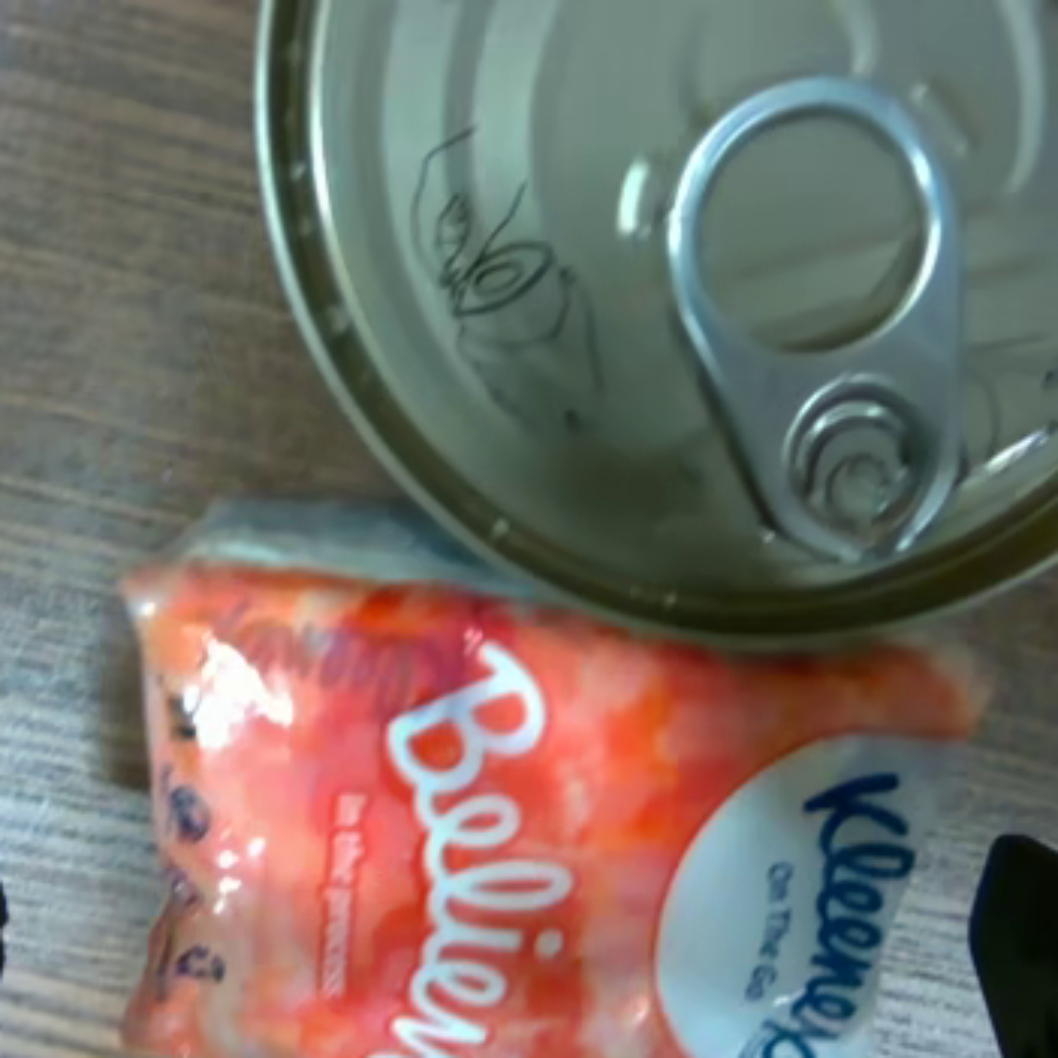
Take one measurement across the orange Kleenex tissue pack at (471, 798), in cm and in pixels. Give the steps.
Physical span ≈ 6.2 cm
Endpoints: (152, 798), (926, 798)
Span in the image = 926 - 152 = 774 px
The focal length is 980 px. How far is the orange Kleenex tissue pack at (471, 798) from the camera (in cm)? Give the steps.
Depth = focal length * physical span / span in the image = 980 * 6.2 / 774 = 7.9 cm
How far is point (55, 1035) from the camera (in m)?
0.122
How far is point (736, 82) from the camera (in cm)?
7.0
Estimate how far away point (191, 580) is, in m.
0.078
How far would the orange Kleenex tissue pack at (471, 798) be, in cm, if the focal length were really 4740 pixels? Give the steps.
Depth = focal length * physical span / span in the image = 4740 * 6.2 / 774 = 38.0 cm
